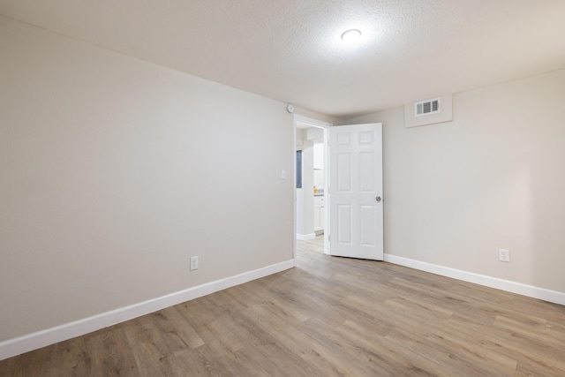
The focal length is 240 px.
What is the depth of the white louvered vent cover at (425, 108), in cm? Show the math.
Endpoints: (414, 109), (439, 104)
Physical span: about 35.0 cm
Span in pixels = sqrt((439 - 414)^2 + (109 - 104)^2) = 25 px
Depth = focal length * physical span / span in pixels = 240 * 35.0 / 25 = 336.0 cm
